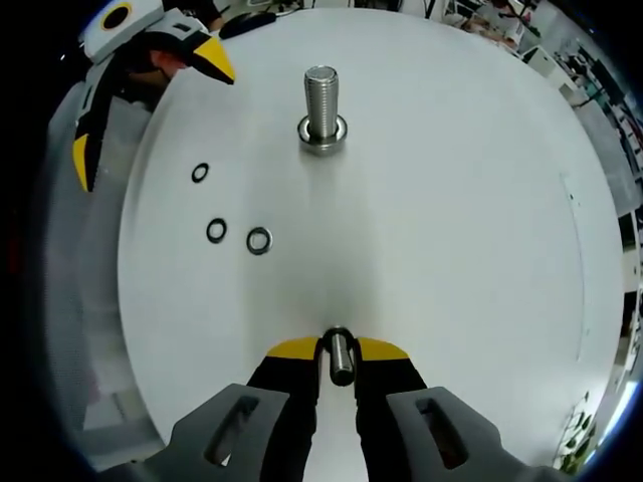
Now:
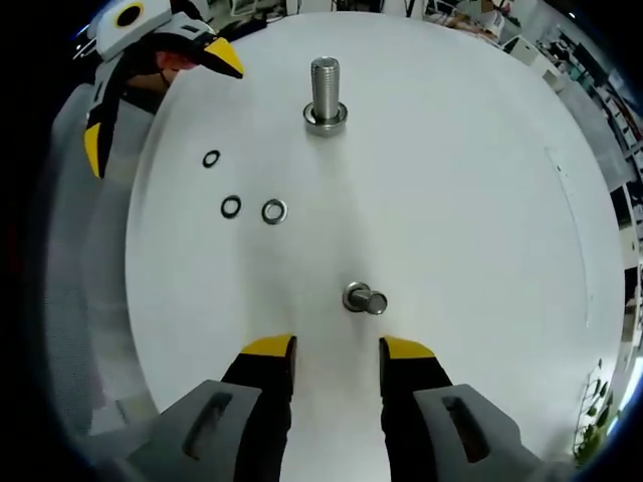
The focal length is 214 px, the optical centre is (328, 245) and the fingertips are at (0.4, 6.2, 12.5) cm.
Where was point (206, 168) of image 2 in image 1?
[195, 183]
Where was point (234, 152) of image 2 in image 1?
[224, 166]
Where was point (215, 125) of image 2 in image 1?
[208, 132]
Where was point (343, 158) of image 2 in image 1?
[339, 179]
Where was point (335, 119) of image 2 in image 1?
[332, 139]
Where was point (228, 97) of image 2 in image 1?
[223, 102]
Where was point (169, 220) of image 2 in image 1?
[157, 236]
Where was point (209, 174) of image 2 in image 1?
[197, 189]
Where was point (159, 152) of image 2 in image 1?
[152, 158]
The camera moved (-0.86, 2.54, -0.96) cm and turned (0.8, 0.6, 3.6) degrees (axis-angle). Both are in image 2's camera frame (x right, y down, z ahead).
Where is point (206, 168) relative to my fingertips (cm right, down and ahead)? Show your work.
Same point in image 1: (195, 183)
Lens distortion: too large to triangulate
Depth by eye: about 16.1 cm
Right of the camera: about -11.0 cm
Down from the camera: about -7.0 cm
Offset = (right, down, depth) - fingertips = (-11.0, -7.0, 16.1) - (0.4, 6.2, 12.5) = (-11.4, -13.2, 3.6) cm
Would closing now pinch that exact spot? no
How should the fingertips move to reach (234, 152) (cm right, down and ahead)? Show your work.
Same point in image 1: (224, 166)
Lens distortion: too large to triangulate
Depth by eye: about 16.3 cm
Right of the camera: about -8.3 cm
Down from the camera: about -8.3 cm
Offset = (right, down, depth) - fingertips = (-8.3, -8.3, 16.3) - (0.4, 6.2, 12.5) = (-8.7, -14.5, 3.8) cm
Would closing now pinch that exact spot? no
